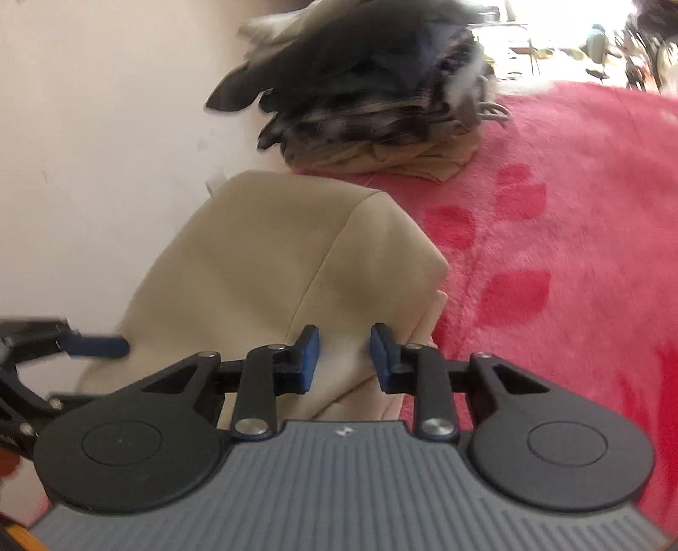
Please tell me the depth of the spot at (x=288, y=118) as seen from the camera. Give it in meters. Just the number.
0.342

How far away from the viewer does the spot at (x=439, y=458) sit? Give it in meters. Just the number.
0.047

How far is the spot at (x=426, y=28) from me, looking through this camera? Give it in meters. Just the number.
0.232

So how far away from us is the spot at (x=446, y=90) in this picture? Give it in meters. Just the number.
0.261

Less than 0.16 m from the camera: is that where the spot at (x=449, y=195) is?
no

